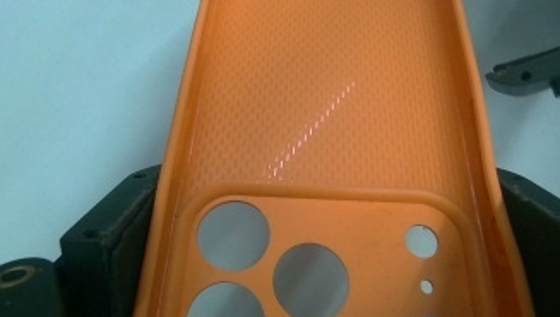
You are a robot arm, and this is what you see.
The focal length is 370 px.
Tell me the distance from the viewpoint to the surface at column 208, row 9. Answer in a sentence. The camera sees the surface at column 208, row 9 at a depth of 10.0 cm.
Which is closest to the camera between the surface at column 12, row 209 and the surface at column 319, row 192? Answer in a sentence. The surface at column 12, row 209 and the surface at column 319, row 192 differ in depth, and the closer of them is the surface at column 319, row 192.
Work out how far the surface at column 362, row 146 is from the camera's viewpoint. Answer in a sentence. In camera coordinates, the surface at column 362, row 146 has a depth of 8.2 cm.
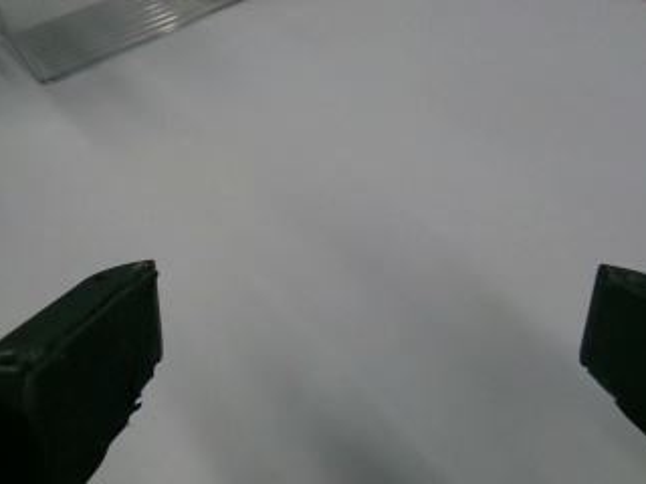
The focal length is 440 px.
Tell me the distance from the viewpoint to the surface at column 457, row 329. Answer in a sentence. The camera sees the surface at column 457, row 329 at a depth of 16.4 cm.
Which is closest to the camera between the surface at column 358, row 188 and the surface at column 412, row 109? Answer in a sentence. The surface at column 358, row 188 and the surface at column 412, row 109 differ in depth, and the closer of them is the surface at column 358, row 188.
Work out how far the surface at column 517, row 269 is from the camera's viewpoint. Answer in a sentence. In camera coordinates, the surface at column 517, row 269 has a depth of 17.7 cm.
